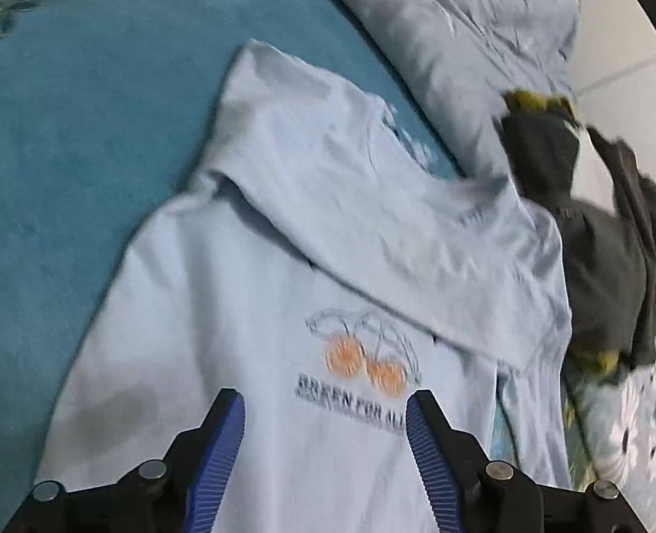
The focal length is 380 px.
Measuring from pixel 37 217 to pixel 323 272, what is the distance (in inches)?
6.53

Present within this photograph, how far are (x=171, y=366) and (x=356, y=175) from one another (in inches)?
7.49

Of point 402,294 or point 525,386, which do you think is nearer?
point 402,294

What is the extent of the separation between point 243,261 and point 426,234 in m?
0.159

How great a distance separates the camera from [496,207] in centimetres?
31.4

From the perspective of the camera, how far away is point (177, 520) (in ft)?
0.191

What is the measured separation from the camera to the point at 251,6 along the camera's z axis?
10.78 inches

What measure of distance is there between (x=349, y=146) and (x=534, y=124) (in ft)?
0.785

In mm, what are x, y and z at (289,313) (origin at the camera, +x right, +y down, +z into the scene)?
(-21, 26, 208)

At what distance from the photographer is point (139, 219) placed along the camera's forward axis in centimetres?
17.4

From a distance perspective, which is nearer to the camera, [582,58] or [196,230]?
[196,230]

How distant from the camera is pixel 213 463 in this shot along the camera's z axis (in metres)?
0.081

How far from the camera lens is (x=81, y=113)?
6.49 inches

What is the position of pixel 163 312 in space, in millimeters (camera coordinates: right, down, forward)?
(-78, 21, 166)

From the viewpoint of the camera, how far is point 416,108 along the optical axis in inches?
14.86

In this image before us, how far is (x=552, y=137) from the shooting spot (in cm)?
36.1

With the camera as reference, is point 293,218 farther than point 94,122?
Yes
